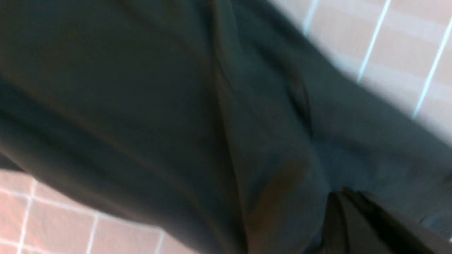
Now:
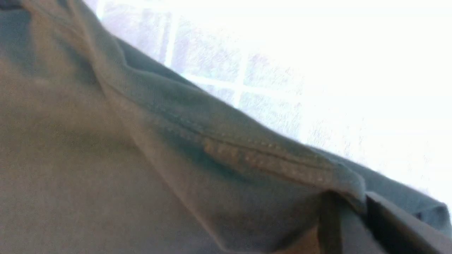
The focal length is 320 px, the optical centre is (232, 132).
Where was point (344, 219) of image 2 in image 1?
on the gripper
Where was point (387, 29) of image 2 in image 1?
out of view
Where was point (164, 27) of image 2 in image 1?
out of view
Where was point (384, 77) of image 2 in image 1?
out of view
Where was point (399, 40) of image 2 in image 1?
out of view
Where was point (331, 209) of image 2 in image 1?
on the gripper
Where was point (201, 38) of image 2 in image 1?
out of view
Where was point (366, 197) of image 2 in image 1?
on the gripper
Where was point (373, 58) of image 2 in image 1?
out of view
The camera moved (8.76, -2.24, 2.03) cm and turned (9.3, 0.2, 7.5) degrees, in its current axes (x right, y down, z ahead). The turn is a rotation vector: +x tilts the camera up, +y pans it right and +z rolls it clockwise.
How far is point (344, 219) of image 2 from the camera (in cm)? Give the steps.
Match in image 1: it moves with the camera, so can't triangulate
Estimated depth ≈ 9.2 cm
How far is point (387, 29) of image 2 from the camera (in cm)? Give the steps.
Match in image 1: out of view, so can't triangulate
Estimated depth ≈ 21.1 cm
